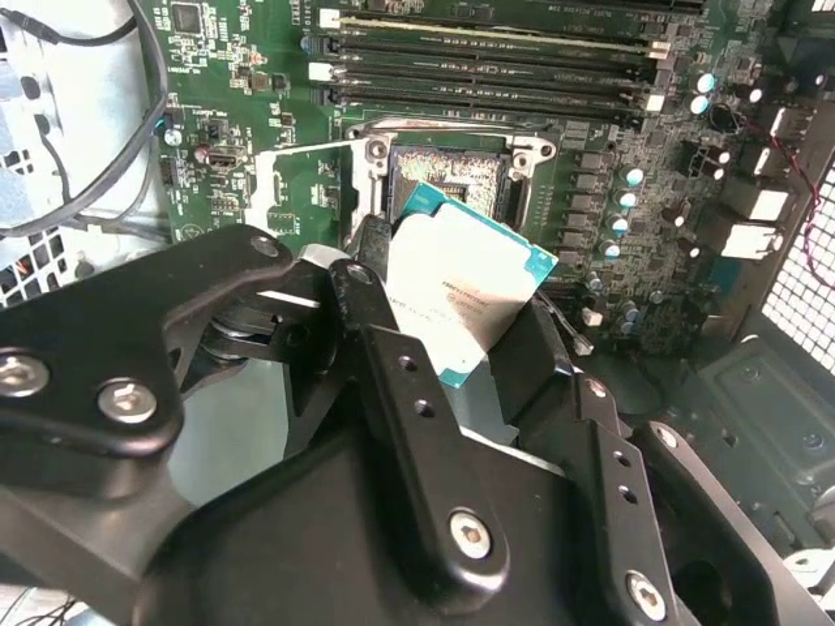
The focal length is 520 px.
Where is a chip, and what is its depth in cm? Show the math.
Position in the image: (458, 282)
Endpoints: (391, 238), (508, 326)
Size in pixels = sqrt((508 - 391)**2 + (326 - 238)**2) = 146 px
Actual size ~ 4.1 cm
Depth = focal length * actual size / size in pixels = 520 * 4.1 / 146 = 14.6 cm
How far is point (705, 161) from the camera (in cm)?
25.8
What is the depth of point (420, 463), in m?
0.069
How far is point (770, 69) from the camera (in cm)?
23.8
